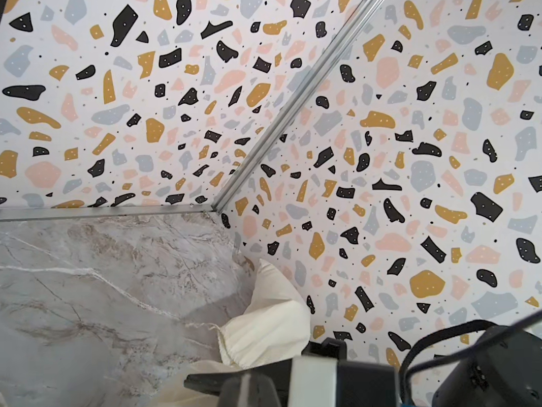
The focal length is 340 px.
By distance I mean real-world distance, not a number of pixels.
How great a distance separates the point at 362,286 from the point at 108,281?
1.805 ft

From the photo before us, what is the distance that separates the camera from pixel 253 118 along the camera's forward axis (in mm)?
826

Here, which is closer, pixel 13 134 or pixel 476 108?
pixel 13 134

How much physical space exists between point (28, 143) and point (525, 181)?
83.9cm

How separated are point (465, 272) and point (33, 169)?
810mm

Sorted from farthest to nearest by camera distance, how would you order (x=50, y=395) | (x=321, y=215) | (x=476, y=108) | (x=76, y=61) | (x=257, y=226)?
(x=257, y=226) > (x=321, y=215) > (x=476, y=108) > (x=76, y=61) > (x=50, y=395)

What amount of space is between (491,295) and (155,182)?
2.355ft

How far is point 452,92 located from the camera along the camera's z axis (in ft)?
2.283

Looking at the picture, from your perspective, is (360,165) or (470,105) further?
(360,165)

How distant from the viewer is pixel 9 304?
0.450m

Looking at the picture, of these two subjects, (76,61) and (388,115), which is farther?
(388,115)

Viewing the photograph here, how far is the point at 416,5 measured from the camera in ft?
2.374

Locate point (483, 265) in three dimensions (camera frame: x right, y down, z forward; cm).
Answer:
(40.3, 11.1, 68.2)

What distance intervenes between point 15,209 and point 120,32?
13.18 inches

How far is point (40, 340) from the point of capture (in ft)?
1.474

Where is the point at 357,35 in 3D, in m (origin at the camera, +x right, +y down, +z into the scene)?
(0.193, -0.356, 0.788)

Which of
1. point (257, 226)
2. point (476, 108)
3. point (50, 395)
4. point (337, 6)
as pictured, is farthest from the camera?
point (257, 226)

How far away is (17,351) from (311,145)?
69.1 cm

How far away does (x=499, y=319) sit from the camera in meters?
0.670

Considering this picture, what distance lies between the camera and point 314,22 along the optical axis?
0.719 m

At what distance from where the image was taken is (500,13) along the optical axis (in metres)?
0.649

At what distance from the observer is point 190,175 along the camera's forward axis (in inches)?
32.60

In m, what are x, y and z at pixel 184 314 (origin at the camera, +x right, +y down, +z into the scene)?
(-0.168, 0.199, 0.644)
